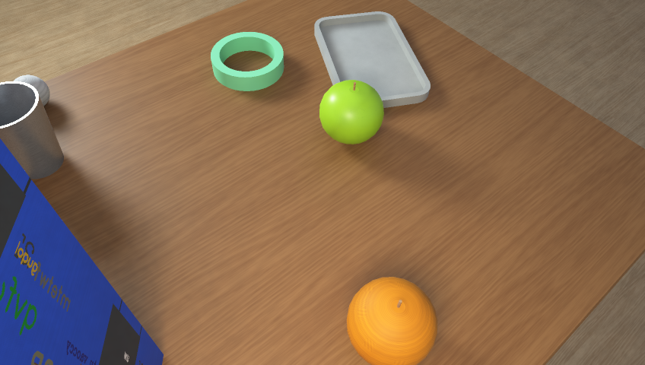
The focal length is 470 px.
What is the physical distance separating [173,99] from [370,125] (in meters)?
0.27

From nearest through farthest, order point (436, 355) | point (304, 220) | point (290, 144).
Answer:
point (436, 355)
point (304, 220)
point (290, 144)

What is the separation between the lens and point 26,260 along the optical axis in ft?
0.69

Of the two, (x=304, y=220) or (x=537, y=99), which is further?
(x=537, y=99)

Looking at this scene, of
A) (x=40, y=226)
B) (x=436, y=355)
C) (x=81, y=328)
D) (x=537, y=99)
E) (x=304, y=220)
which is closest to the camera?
(x=40, y=226)

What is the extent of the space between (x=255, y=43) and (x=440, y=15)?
1495 mm

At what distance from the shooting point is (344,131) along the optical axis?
0.54 metres

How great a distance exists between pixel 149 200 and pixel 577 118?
0.55 meters

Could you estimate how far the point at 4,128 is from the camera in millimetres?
458

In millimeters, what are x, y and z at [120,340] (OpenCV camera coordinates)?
(-138, 108, 320)

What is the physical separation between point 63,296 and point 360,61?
0.53 meters

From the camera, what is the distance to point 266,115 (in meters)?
0.61

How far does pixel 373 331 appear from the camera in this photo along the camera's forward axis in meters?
0.38

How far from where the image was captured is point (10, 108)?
514 millimetres

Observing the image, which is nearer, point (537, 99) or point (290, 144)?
point (290, 144)

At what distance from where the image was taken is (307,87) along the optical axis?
25.36 inches

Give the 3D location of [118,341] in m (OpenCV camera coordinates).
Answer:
(-0.138, 0.107, 0.316)

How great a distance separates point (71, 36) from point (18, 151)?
154.3 centimetres

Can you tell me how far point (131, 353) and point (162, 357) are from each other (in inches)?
3.22

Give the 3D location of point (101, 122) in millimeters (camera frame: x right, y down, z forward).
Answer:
(-279, -76, 591)

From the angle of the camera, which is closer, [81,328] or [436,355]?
[81,328]

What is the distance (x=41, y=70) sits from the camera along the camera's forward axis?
166.6 cm

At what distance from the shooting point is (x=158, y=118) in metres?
0.60
